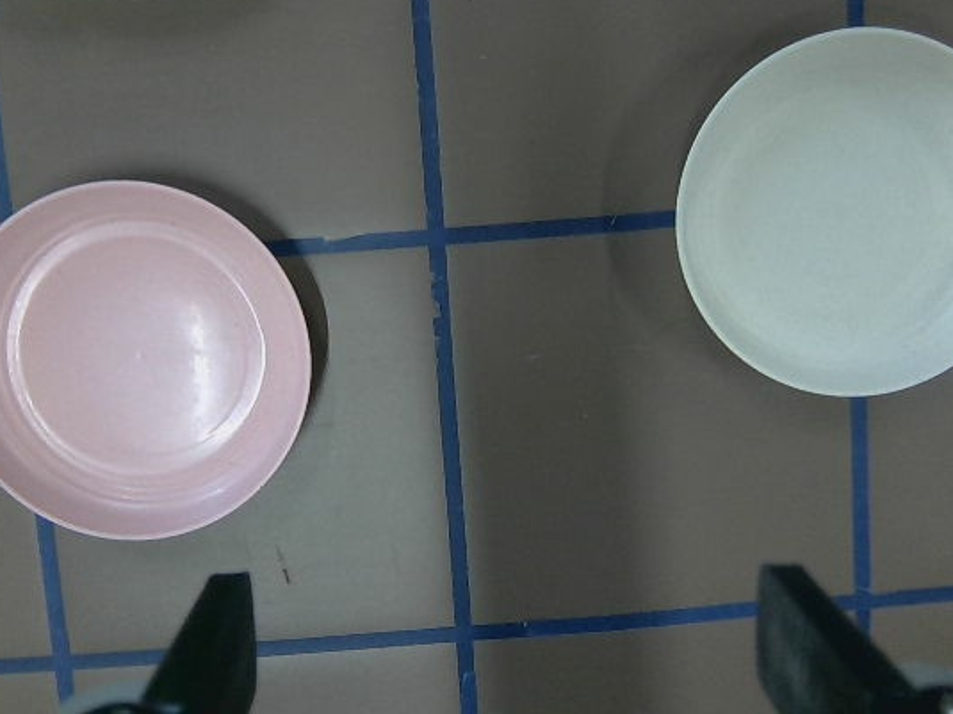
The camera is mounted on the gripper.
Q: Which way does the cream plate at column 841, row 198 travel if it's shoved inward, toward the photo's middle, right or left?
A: left
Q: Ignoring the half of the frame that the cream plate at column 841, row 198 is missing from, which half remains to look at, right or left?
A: right
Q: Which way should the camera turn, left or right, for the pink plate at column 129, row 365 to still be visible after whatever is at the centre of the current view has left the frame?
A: left
